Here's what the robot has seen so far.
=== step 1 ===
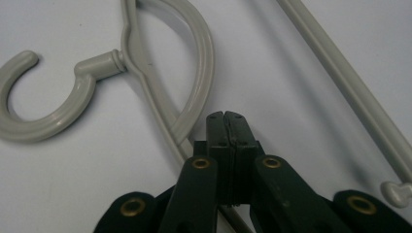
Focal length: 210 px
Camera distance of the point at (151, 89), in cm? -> It's roughly 11.4 cm from the lens.
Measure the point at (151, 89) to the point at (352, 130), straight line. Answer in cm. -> 11.1 cm or so.
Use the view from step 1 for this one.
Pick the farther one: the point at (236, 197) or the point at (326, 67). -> Looks like the point at (326, 67).
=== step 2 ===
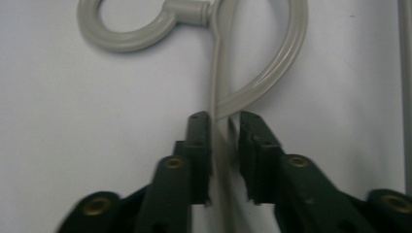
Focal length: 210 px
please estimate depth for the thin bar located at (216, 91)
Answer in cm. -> 9.8 cm.
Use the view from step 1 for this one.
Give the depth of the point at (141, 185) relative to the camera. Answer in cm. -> Maybe 10.5 cm.
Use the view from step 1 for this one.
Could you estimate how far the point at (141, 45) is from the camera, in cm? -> Around 12.6 cm.
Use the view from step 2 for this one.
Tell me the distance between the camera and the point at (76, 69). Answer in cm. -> About 12.4 cm from the camera.
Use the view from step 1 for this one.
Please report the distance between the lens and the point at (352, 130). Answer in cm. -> Roughly 11.3 cm.
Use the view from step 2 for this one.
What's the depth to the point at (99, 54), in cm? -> Estimated at 12.6 cm.
